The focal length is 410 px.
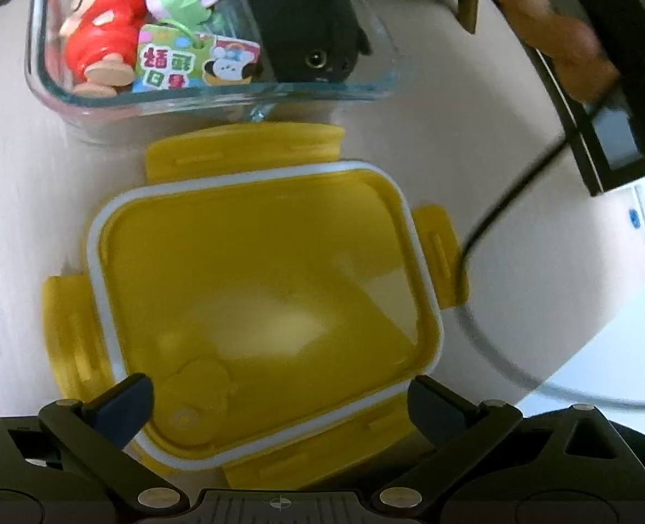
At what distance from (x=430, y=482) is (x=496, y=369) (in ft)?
0.790

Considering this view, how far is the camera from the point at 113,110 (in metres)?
0.142

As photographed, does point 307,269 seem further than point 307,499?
Yes

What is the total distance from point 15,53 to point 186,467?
0.252 metres

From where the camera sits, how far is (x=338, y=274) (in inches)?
8.91

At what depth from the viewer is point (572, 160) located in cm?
40.7

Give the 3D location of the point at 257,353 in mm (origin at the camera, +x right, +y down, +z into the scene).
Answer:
(-31, 44, 196)

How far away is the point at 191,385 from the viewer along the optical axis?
0.175 m

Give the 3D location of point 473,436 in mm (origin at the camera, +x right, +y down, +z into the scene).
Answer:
(33, 37, 79)

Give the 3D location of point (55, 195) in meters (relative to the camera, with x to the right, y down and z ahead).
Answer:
(-0.131, -0.035, 0.172)

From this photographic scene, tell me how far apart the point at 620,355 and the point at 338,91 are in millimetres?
445

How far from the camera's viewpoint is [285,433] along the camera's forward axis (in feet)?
0.617

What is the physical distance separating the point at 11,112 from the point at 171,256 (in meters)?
0.127

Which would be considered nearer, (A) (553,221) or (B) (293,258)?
(B) (293,258)

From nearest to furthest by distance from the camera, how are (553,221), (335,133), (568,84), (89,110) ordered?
(568,84) < (89,110) < (335,133) < (553,221)

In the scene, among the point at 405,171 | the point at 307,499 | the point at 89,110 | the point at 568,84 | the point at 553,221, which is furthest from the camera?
the point at 553,221

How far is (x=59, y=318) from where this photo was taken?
14.7 centimetres

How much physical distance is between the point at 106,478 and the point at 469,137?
337 millimetres

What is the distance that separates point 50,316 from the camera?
0.145m

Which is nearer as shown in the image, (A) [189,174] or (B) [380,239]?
(A) [189,174]

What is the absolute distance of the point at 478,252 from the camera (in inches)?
11.42

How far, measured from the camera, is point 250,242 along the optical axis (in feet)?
0.680

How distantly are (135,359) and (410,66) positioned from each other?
0.960 ft
